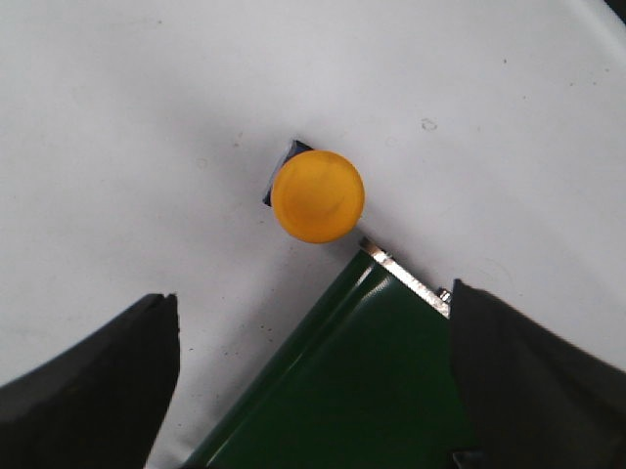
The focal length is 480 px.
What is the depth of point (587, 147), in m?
0.288
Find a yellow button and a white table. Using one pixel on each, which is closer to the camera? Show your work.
Yellow button: pixel (317, 195), depth ≈ 19.2 cm
White table: pixel (117, 117), depth ≈ 24.7 cm
Comparison: 19.2 < 24.7
Closer: yellow button
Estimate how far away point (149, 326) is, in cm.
9.7
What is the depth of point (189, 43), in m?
0.246
